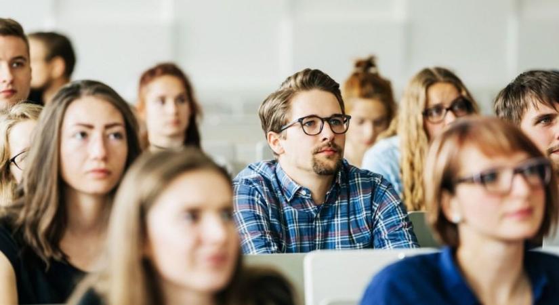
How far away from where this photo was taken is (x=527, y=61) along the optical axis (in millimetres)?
11850

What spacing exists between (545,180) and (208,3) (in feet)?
27.7

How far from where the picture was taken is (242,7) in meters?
11.4

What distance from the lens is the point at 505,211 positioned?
2.98 meters

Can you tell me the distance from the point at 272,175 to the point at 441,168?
2.17 metres

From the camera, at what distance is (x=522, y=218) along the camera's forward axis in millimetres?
2977

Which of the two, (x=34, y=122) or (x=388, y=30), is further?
(x=388, y=30)

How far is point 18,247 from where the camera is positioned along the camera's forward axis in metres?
3.68

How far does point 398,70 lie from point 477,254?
27.8ft

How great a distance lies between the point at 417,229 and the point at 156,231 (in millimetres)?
2474

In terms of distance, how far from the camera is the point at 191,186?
8.74 feet

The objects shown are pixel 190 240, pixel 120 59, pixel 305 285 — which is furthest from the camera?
pixel 120 59

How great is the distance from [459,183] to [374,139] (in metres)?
5.13

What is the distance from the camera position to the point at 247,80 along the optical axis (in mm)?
11475

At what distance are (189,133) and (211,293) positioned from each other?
5.38 metres

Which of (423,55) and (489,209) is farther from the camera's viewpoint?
(423,55)

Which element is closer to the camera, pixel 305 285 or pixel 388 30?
pixel 305 285

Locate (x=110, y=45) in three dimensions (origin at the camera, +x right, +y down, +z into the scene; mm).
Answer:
(-1240, -784, 11151)

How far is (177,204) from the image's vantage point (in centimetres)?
263

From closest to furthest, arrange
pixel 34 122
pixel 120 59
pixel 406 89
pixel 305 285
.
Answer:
1. pixel 305 285
2. pixel 34 122
3. pixel 406 89
4. pixel 120 59

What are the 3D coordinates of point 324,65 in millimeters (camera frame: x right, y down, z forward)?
(343, -658, 11462)

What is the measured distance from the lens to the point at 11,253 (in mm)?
3653

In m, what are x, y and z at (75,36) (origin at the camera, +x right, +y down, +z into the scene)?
(-1.50, -0.85, 11.13)
